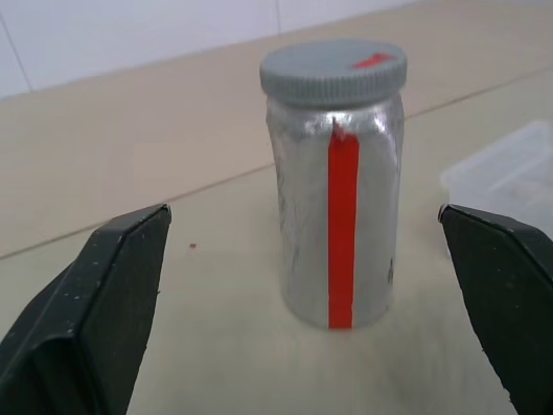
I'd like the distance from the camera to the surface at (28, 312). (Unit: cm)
6.1 cm
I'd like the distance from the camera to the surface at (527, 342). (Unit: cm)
7.2 cm
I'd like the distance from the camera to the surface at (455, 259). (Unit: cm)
9.9 cm
